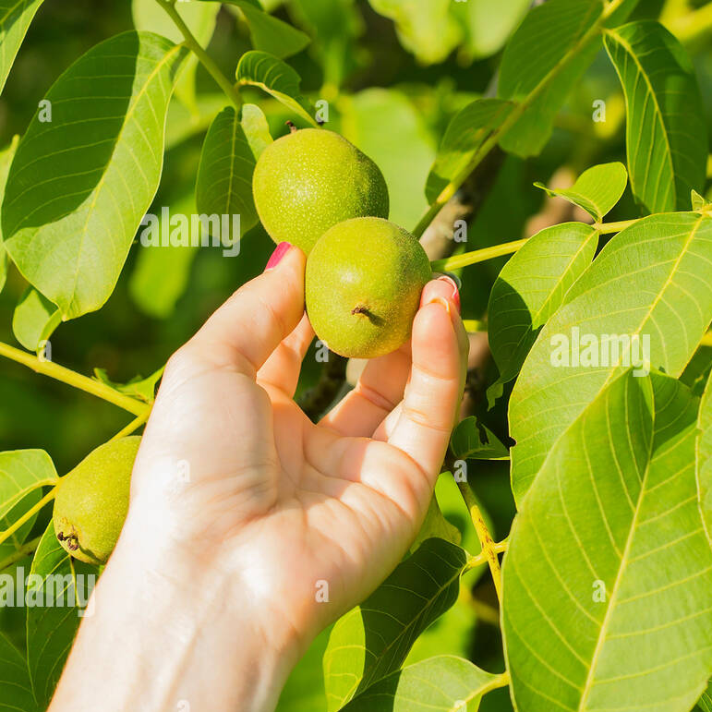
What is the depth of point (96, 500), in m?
0.76
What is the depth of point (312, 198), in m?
0.78
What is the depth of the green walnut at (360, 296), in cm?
74.8
